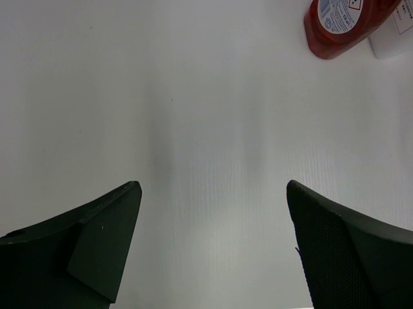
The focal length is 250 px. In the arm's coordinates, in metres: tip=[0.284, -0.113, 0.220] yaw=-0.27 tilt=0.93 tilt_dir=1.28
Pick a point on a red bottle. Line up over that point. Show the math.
Red bottle: pixel (342, 22)
Spot straight below the gripper: (210, 178)
Offset right in the image ~ 0.148 m
Offset up in the image ~ 0.174 m
Image right, in the arm's axes = (cos(yaw), sin(yaw)) = (cos(-0.27), sin(-0.27)) = (0.964, -0.267)
Image up, in the arm's axes = (-sin(yaw), cos(yaw)) = (0.267, 0.964)
Move = offset right * image right + offset up * image up = 0.148 * (0.964, -0.267) + 0.174 * (0.267, 0.964) = (0.189, 0.128) m
Goal = tip + move = (0.284, -0.113) + (0.189, 0.128) = (0.473, 0.015) m
Distance to move = sqrt(0.189**2 + 0.128**2) = 0.228 m
Already lined up (within 0.02 m)? 0.228 >= 0.02, so no
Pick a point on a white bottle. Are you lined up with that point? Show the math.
White bottle: pixel (395, 39)
Spot straight below the gripper: (210, 178)
Offset right in the image ~ 0.239 m
Offset up in the image ~ 0.176 m
Image right, in the arm's axes = (cos(yaw), sin(yaw)) = (cos(-0.27), sin(-0.27)) = (0.964, -0.267)
Image up, in the arm's axes = (-sin(yaw), cos(yaw)) = (0.267, 0.964)
Move = offset right * image right + offset up * image up = 0.239 * (0.964, -0.267) + 0.176 * (0.267, 0.964) = (0.277, 0.106) m
Goal = tip + move = (0.284, -0.113) + (0.277, 0.106) = (0.561, -0.007) m
Distance to move = sqrt(0.277**2 + 0.106**2) = 0.297 m
Lined up (within 0.02 m)? 0.297 >= 0.02, so no
